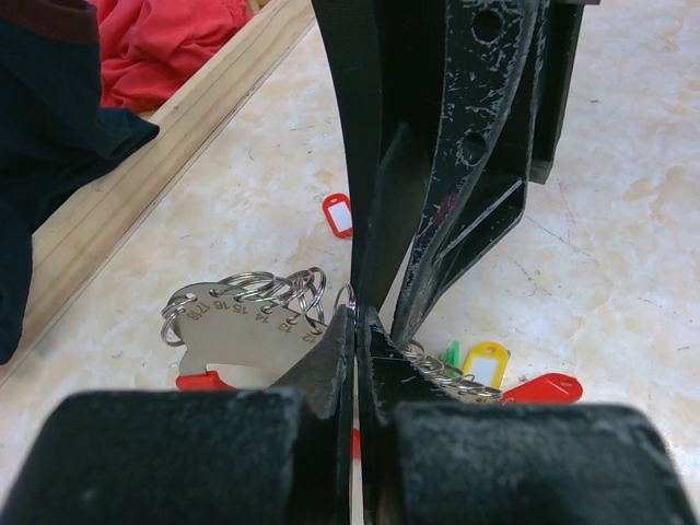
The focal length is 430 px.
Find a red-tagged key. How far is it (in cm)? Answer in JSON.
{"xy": [550, 387], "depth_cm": 22.5}
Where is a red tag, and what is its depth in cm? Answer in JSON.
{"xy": [336, 205], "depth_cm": 33.9}
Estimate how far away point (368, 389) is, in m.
0.081
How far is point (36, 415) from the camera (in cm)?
27.5
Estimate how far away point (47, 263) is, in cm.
30.3
